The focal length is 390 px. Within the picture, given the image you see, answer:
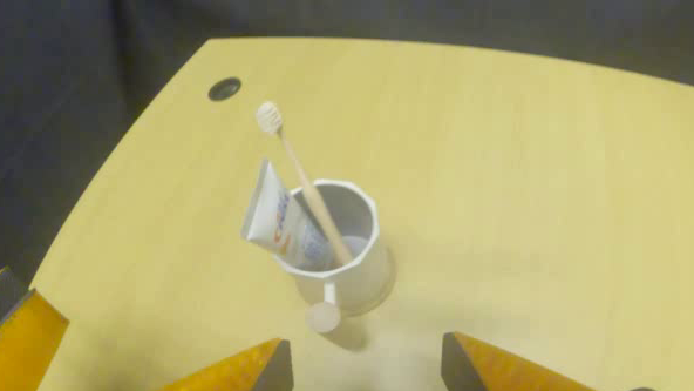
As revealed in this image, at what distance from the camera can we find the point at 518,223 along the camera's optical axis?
332mm

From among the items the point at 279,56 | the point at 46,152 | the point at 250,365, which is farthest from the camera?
the point at 46,152

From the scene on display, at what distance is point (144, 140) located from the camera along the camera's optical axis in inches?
20.10

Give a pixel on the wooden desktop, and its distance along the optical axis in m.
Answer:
(607, 230), 0.301 m

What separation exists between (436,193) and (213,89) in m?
0.397

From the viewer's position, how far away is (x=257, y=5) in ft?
2.021

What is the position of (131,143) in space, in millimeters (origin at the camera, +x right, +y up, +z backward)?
(-334, 84, -513)

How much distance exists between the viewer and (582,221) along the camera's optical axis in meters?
0.315

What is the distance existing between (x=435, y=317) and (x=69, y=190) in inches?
40.22

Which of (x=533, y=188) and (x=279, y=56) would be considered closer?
(x=533, y=188)

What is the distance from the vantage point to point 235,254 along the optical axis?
37.9 cm

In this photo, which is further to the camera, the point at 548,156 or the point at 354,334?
the point at 548,156

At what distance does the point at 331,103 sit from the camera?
0.476 metres

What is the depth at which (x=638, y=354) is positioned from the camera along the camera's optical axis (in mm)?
229

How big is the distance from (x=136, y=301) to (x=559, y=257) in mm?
432

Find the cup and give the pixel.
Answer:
(344, 260)

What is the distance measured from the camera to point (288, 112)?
0.484 m

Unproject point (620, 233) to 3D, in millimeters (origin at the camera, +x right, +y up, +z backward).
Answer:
(264, -47, -296)

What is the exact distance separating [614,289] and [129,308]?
48.9 centimetres
